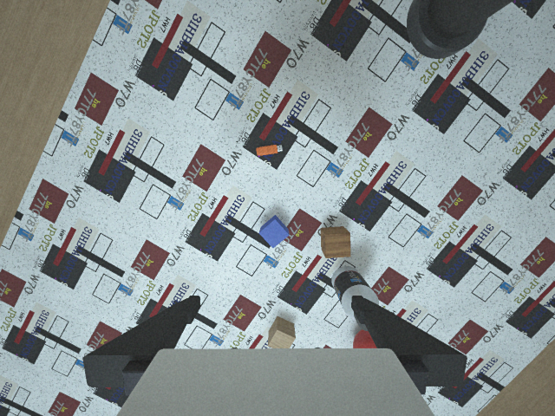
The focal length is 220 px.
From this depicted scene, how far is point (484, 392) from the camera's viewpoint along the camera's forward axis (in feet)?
1.275

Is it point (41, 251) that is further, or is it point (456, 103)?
point (41, 251)

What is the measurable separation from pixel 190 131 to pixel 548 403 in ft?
7.362

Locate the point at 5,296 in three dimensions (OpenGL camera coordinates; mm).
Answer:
(-439, -144, -358)

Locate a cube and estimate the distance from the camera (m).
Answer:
[274, 231], 0.305 m

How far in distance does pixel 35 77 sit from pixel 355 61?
1.356 meters

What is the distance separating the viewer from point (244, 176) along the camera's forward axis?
32.1 centimetres

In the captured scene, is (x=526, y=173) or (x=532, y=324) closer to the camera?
(x=526, y=173)

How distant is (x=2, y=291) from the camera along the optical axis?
356mm

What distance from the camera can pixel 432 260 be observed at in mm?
343

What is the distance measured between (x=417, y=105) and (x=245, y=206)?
276 millimetres

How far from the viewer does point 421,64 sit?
293 mm

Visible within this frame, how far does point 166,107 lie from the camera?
30.3 centimetres

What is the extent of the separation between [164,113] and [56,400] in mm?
538

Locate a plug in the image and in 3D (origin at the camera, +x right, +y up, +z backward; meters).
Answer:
(269, 150), at (-0.011, 0.080, -0.307)

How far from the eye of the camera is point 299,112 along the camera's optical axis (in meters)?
0.304

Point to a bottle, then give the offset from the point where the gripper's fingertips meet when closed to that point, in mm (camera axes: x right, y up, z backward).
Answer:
(350, 286), offset (98, -40, -142)

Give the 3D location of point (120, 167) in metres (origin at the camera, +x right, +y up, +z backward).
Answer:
(-0.227, 0.058, -0.319)

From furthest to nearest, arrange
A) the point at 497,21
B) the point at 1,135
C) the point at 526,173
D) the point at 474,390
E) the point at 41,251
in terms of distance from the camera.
the point at 1,135, the point at 474,390, the point at 41,251, the point at 526,173, the point at 497,21

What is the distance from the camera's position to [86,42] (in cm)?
91.7
